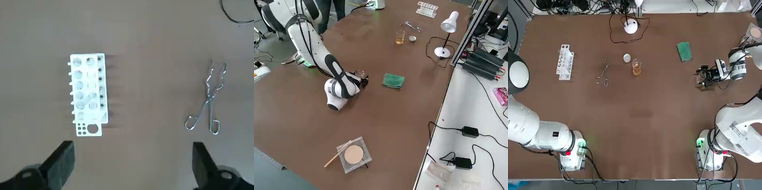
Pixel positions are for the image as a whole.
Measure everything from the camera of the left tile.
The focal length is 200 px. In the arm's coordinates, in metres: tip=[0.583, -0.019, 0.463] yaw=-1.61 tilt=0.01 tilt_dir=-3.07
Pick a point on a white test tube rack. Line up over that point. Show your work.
White test tube rack: pixel (89, 95)
Going straight down, the gripper lands at: (145, 74)
Error right in the picture ≈ -0.146 m
Error up in the picture ≈ -0.042 m
Picture right, in the arm's axes = (cos(yaw), sin(yaw)) = (cos(-1.61), sin(-1.61)) = (-0.039, -0.999)
Picture up, in the arm's axes = (-sin(yaw), cos(yaw)) = (0.999, -0.039)
Move = error right × picture right + error up × picture up = -0.146 × (-0.039, -0.999) + (-0.042) × (0.999, -0.039) = (-0.036, 0.147) m
New position = tip + move = (0.583, -0.019) + (-0.036, 0.147) = (0.547, 0.128) m
Length of the move = √((-0.036)² + 0.147²) = 0.151 m
Lined up before the move (within 0.02 m)? 0.151 ≥ 0.02, so no
